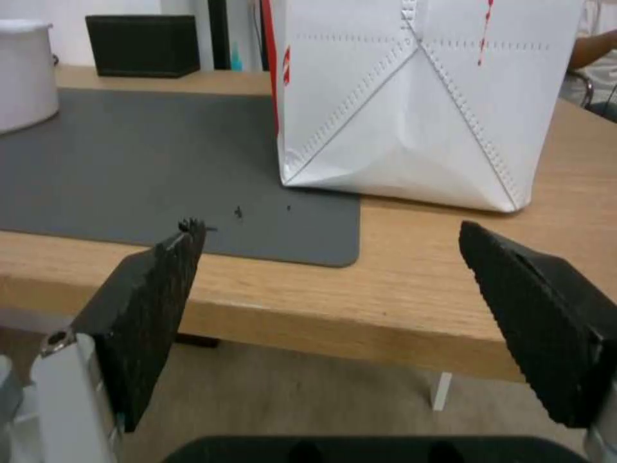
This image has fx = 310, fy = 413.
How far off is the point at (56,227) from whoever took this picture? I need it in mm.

248

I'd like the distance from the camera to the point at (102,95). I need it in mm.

558

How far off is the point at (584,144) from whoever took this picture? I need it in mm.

395

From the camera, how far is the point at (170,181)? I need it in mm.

308

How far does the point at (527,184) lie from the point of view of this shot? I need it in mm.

250

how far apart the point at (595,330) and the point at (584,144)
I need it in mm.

444

